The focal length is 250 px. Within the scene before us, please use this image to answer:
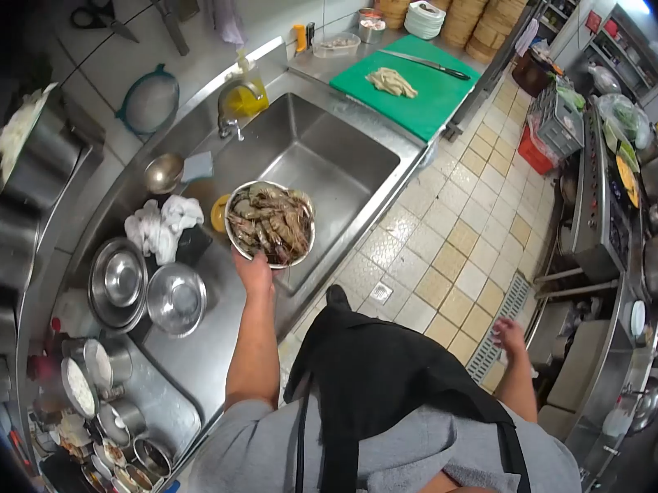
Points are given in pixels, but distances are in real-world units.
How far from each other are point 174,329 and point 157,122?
0.54 m

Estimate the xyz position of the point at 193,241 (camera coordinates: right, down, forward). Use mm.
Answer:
(-363, -14, 611)

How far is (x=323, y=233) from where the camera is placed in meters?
0.94

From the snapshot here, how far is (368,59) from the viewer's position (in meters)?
0.74

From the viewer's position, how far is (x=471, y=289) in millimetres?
1422

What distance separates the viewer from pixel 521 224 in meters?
1.54

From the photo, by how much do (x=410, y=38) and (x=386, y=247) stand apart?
1156 millimetres

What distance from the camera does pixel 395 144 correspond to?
0.69m

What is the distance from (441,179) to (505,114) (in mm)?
1307

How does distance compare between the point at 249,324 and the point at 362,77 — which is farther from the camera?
the point at 362,77

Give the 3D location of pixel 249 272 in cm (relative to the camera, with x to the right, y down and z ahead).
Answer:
(-15.5, 5.0, 47.7)

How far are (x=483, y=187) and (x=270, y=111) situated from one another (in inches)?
62.08

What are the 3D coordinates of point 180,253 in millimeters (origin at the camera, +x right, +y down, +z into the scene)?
(-399, 17, 596)

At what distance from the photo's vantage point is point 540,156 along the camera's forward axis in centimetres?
147.2

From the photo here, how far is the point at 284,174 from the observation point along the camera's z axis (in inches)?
40.26

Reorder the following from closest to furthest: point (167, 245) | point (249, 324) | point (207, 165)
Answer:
point (249, 324)
point (167, 245)
point (207, 165)

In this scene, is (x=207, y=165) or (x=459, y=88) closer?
(x=207, y=165)

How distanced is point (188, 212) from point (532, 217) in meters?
2.25

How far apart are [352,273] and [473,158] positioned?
1.32 m

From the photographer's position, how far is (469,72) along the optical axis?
2.448ft

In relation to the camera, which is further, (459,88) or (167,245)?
(459,88)

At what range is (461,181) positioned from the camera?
158.5 centimetres

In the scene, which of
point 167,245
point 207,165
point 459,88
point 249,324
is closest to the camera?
point 249,324
